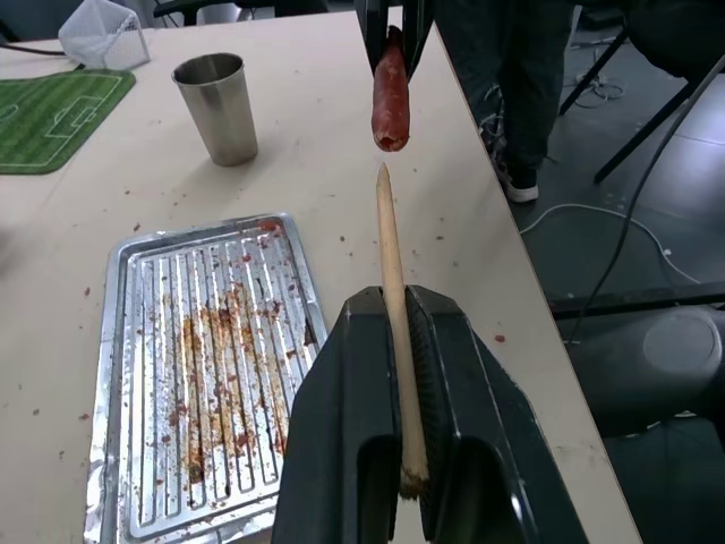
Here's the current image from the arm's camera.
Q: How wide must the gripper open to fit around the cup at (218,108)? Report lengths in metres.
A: 0.051 m
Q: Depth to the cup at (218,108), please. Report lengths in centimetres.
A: 37.7 cm
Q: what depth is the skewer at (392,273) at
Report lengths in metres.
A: 0.096 m
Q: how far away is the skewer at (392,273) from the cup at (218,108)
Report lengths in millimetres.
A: 337 mm
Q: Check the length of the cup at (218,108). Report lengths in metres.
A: 0.099 m
